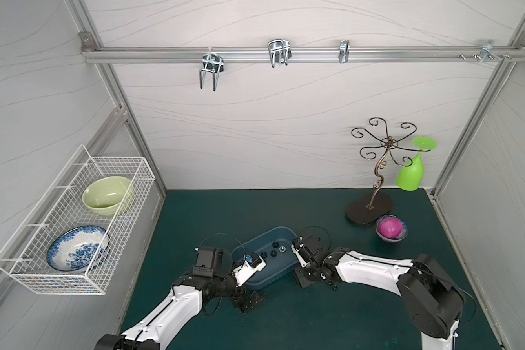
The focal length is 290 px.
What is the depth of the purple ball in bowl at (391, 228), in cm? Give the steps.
Edge pixels: (391, 213), (391, 243)
Actual size ~ 11.2 cm
Size in pixels = 243 - 213 = 30 px
Distance from the camera = focal length * actual size / size in pixels = 290 * 11.2 / 30 = 108.3 cm
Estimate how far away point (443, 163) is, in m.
1.16
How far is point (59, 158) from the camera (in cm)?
69.9
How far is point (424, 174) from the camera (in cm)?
98.4
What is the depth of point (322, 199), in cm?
120.8
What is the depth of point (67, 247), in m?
0.64
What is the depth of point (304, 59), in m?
0.80
